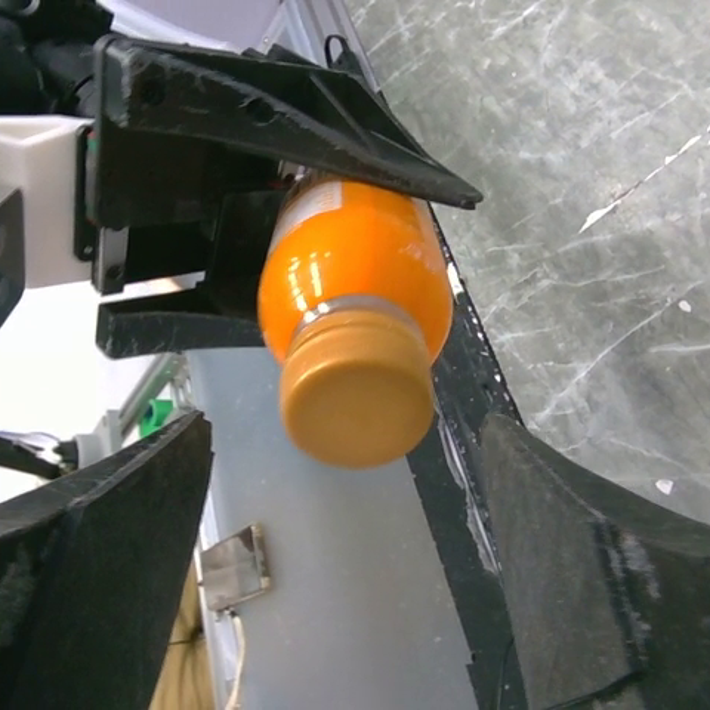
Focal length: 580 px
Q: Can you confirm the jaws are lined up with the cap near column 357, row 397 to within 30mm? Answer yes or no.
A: yes
